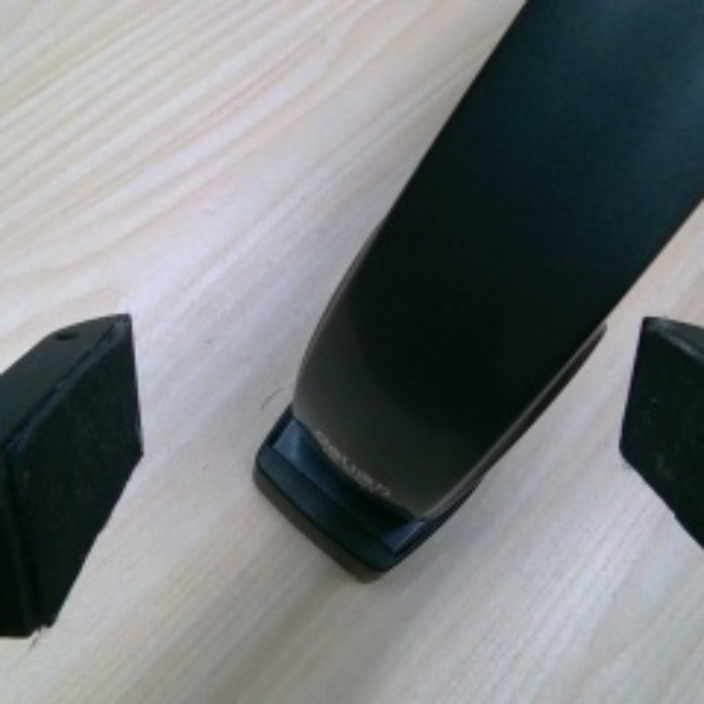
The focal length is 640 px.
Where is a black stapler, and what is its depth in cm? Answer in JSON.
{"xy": [626, 89], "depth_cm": 8.4}
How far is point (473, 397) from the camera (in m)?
0.106
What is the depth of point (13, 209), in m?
0.205
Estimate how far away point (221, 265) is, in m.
0.203
